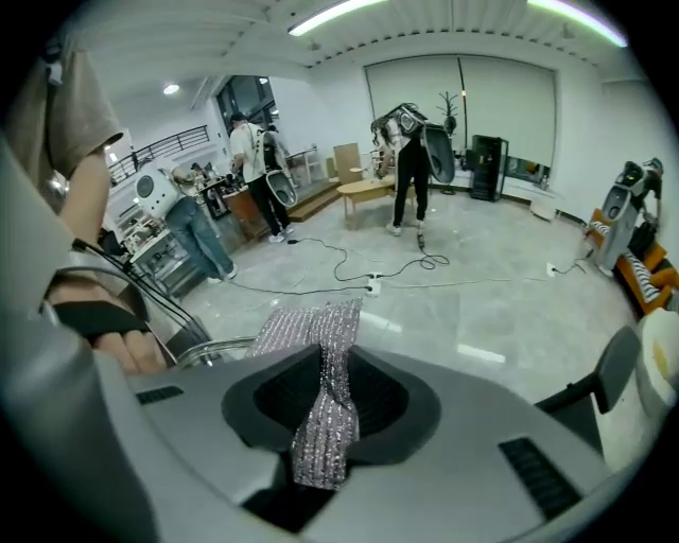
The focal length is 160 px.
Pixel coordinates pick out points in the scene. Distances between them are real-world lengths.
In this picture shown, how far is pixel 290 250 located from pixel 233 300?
2.689 ft

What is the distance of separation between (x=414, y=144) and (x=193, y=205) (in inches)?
79.18

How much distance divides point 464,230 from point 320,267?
1.631 metres

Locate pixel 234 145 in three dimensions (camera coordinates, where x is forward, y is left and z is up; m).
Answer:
(1.190, 1.021, 1.215)

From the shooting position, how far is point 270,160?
1516mm

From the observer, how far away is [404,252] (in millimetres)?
1407

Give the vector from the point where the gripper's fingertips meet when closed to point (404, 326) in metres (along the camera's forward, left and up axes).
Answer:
(0.778, -0.406, -0.295)

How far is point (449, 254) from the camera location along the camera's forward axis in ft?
4.185

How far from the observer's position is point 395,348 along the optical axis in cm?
79.6

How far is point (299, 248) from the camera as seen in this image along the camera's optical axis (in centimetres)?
181.6

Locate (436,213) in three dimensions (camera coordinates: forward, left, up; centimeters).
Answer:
(188.9, -132.4, 73.2)

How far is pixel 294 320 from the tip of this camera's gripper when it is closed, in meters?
0.038

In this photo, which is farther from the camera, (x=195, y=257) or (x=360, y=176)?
(x=360, y=176)

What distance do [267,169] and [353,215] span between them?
1.273m

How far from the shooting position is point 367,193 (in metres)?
1.663

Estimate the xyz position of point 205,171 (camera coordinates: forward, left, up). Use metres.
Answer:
(2.840, 3.203, 2.343)

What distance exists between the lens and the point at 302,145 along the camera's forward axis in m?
3.272

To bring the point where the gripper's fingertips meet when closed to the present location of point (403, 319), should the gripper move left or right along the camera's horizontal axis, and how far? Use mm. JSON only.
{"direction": "right", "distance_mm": 412}

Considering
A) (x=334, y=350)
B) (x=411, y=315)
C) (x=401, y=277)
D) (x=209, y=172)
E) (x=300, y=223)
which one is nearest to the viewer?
(x=334, y=350)

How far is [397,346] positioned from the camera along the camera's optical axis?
80.4 centimetres

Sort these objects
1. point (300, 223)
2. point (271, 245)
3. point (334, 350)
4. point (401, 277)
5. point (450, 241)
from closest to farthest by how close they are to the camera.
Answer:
point (334, 350), point (401, 277), point (450, 241), point (271, 245), point (300, 223)

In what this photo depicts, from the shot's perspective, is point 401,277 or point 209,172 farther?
point 209,172

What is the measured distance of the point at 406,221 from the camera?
6.006ft

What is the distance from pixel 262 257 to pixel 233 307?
0.751m

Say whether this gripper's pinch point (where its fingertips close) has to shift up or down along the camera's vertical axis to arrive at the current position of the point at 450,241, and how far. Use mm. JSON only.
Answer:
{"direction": "up", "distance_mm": 324}

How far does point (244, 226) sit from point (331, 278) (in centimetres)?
179.4

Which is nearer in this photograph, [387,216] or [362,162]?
[387,216]
